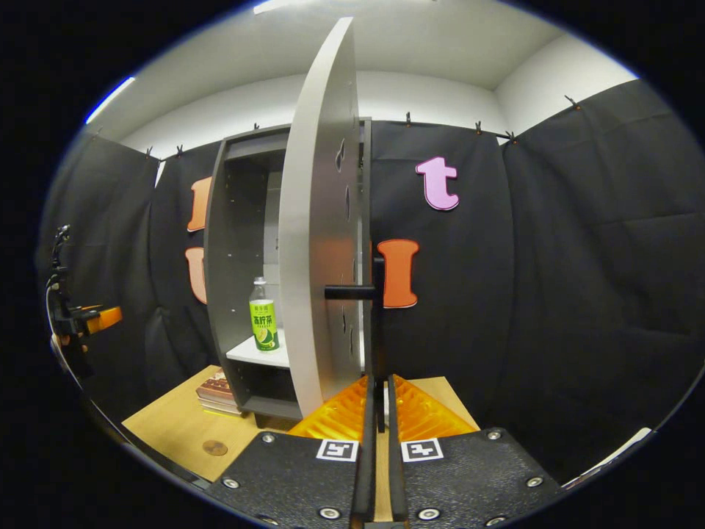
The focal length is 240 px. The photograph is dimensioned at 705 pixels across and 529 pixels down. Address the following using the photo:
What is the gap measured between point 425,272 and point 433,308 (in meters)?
0.184

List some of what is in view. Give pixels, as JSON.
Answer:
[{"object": "cabinet door", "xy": [319, 242]}]

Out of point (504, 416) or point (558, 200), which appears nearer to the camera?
point (558, 200)

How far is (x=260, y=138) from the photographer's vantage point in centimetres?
50.7

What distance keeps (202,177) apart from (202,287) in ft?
2.342

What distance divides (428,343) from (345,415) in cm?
100.1

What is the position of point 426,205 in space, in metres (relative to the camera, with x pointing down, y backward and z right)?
(-0.299, -0.980, 0.321)

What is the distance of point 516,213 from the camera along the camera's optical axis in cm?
93.7

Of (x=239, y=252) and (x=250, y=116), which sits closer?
(x=239, y=252)

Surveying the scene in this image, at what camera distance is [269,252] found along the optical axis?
2.508 ft

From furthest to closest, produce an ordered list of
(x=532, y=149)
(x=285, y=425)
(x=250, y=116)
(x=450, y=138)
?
(x=250, y=116) > (x=450, y=138) > (x=532, y=149) > (x=285, y=425)

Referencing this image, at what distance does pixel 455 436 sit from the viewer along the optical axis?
5.6 centimetres

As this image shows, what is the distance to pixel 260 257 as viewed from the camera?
755 millimetres

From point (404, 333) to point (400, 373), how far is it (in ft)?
0.770

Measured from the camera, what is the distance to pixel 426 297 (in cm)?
97.3

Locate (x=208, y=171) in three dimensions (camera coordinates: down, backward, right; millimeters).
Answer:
(-611, -1098, -859)

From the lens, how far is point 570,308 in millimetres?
578

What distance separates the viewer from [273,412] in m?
0.538
